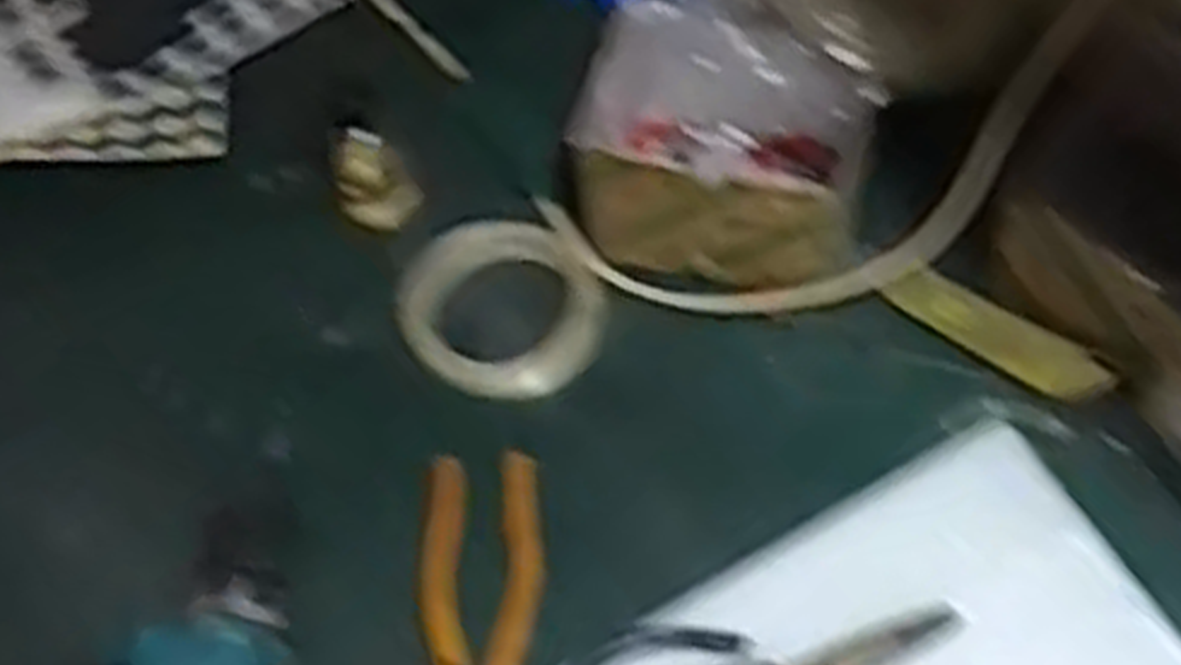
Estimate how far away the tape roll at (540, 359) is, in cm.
82.2
